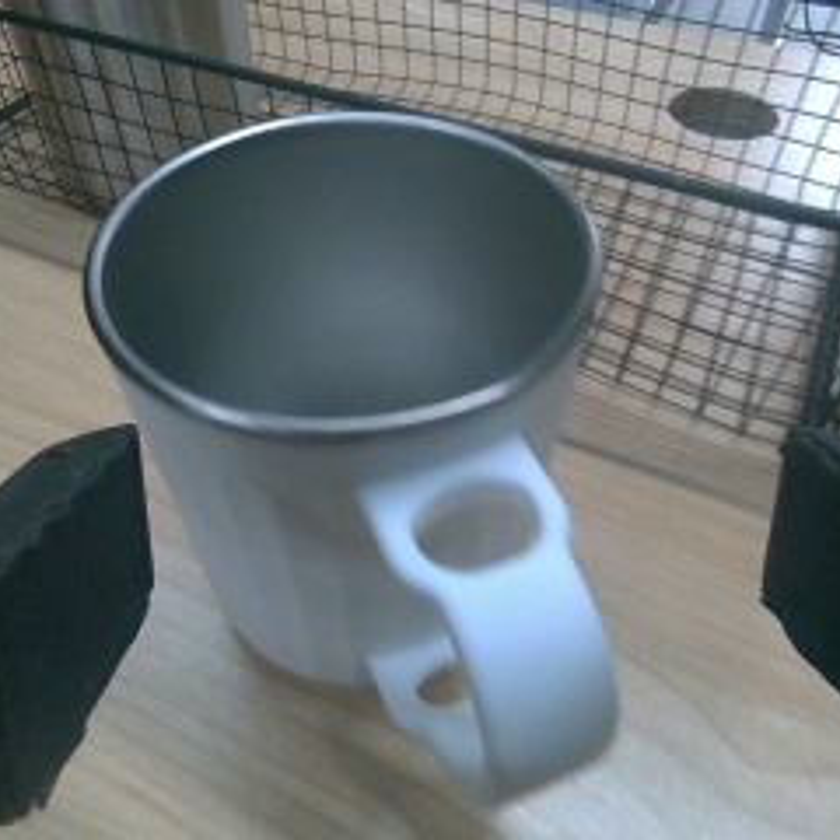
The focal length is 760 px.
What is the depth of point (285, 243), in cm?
16.7
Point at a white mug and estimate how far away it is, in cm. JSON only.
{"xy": [348, 264], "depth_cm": 17.3}
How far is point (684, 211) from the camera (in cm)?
30.7
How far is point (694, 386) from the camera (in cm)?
24.3
